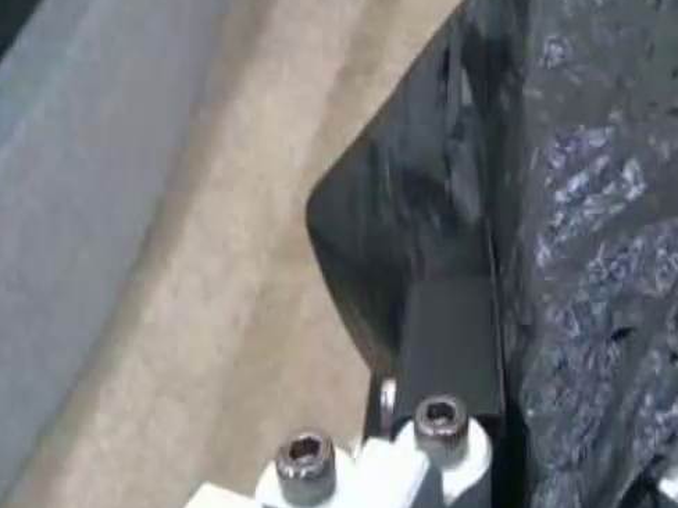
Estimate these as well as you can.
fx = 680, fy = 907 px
The surface at (214, 160) appears at a camera distance of 0.741 m.
The camera is separated from the surface at (74, 179) by 0.590 m.
When the surface at (278, 96) and the surface at (345, 390) are compared by distance to the camera, the closer is the surface at (345, 390).
The surface at (214, 111) is at a depth of 0.778 m.
In this image, the depth of the surface at (471, 149) is roughly 0.126 m.
